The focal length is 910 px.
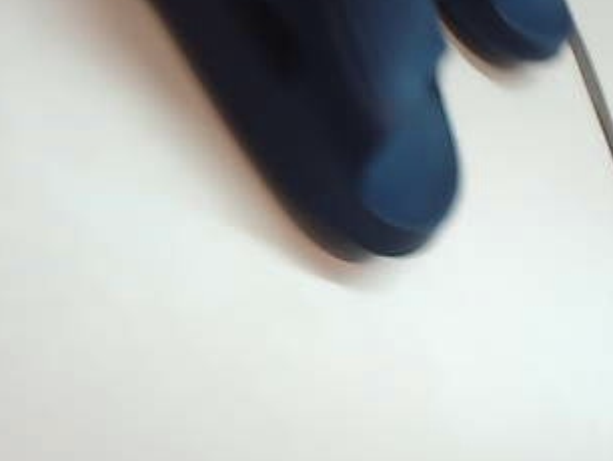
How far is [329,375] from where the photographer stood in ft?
1.061

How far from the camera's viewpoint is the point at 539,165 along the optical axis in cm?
49.3

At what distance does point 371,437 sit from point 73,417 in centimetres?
11.8

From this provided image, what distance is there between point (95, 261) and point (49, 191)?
0.024 m

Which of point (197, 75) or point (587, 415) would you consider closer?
point (197, 75)

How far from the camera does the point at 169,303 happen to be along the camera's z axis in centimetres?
28.4

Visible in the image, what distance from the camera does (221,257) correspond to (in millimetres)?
306

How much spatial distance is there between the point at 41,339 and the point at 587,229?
347mm

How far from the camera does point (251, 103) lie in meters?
0.319

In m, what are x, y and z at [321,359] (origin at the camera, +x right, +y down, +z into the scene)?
(0.005, 0.046, 0.323)

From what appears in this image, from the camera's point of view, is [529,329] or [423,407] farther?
[529,329]

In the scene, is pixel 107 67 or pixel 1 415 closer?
pixel 1 415

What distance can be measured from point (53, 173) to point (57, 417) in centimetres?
7.1

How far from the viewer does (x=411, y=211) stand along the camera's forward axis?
1.121 ft

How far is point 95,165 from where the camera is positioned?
28.3 centimetres

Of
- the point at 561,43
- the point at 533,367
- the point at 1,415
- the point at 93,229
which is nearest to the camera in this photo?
the point at 1,415

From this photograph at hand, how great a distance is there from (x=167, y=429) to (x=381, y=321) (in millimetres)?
111

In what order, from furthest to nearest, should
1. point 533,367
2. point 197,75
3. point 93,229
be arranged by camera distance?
point 533,367
point 197,75
point 93,229

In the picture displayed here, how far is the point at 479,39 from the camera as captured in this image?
1.528 feet

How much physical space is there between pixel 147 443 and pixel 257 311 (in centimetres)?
6.3

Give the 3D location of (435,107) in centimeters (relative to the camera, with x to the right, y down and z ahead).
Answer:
(5.5, -5.2, 38.1)

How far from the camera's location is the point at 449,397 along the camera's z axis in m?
0.366

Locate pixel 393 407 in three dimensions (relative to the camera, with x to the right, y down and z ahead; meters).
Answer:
(0.033, 0.067, 0.341)
